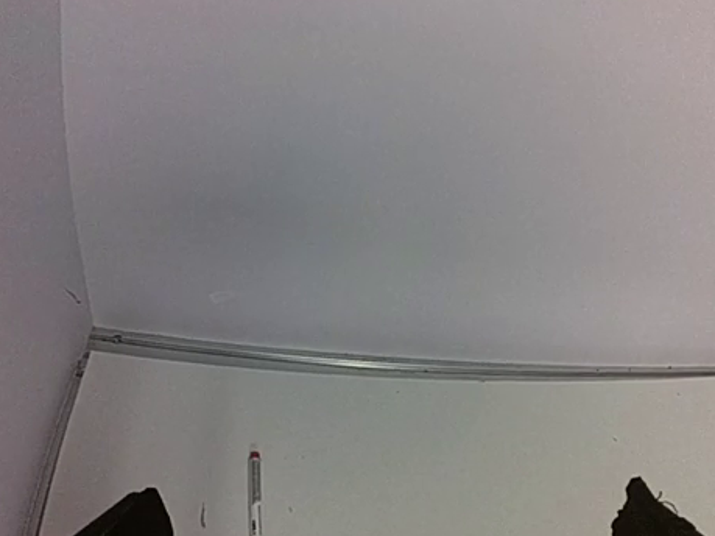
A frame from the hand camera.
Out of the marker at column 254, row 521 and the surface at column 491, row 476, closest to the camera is the marker at column 254, row 521.
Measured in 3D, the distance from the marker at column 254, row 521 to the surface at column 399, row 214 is 33.2 centimeters.
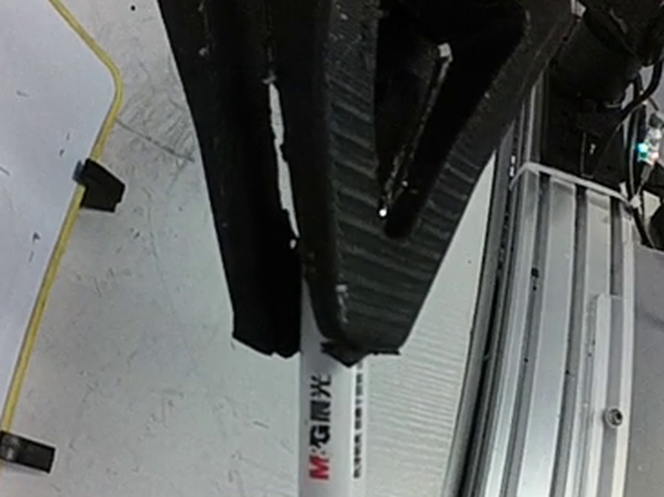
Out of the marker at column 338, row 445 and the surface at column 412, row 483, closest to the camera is the marker at column 338, row 445.
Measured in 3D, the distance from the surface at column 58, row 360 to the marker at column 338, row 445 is 26.9 centimeters.
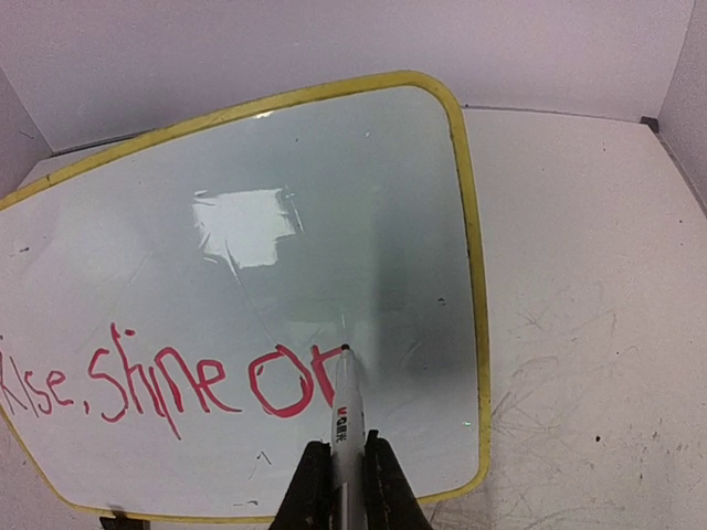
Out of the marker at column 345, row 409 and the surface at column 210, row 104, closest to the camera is the marker at column 345, row 409.
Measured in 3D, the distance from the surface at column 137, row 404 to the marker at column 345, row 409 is 11.8 centimeters.
